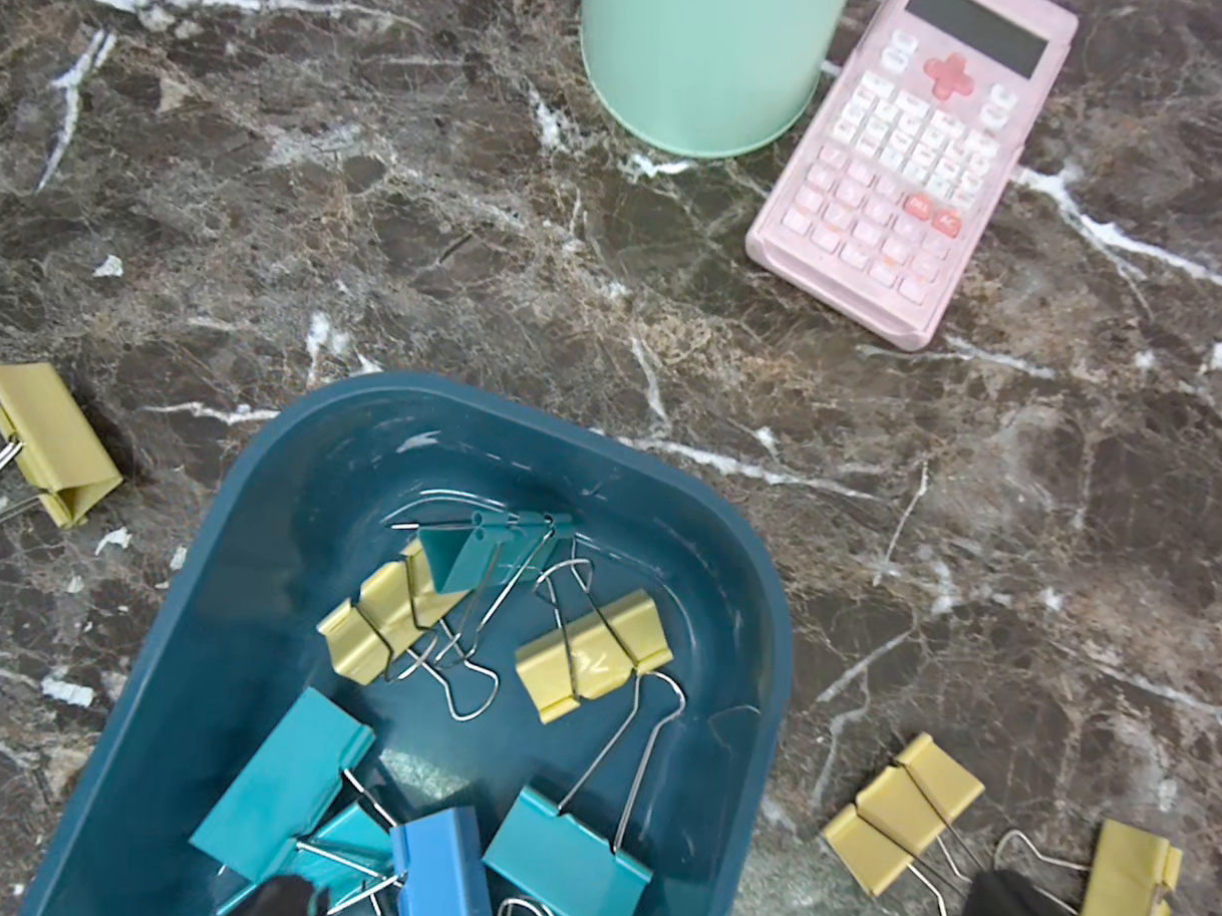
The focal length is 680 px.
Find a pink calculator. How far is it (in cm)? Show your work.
Position in the image: (871, 221)
Edges: (829, 93), (1002, 189)
Size in the image = sqrt((1002 - 829)^2 + (189 - 93)^2) = 198 px
Physical size: about 8.0 cm
Depth = focal length * physical size / size in the image = 680 * 8.0 / 198 = 27.5 cm
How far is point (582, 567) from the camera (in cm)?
25.0
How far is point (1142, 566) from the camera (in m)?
0.266
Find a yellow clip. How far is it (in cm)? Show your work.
Position in the image: (616, 639)
Edges: (526, 688), (661, 622)
Size in the image = sqrt((661 - 526)^2 + (688 - 622)^2) = 150 px
Physical size: about 5.0 cm
Depth = focal length * physical size / size in the image = 680 * 5.0 / 150 = 22.7 cm
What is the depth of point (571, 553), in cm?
25.1
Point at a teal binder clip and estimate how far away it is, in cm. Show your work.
Position in the image: (282, 790)
Edges: (248, 761), (319, 816)
Size in the image = sqrt((319 - 248)^2 + (816 - 761)^2) = 90 px
Physical size: about 2.7 cm
Depth = focal length * physical size / size in the image = 680 * 2.7 / 90 = 20.4 cm
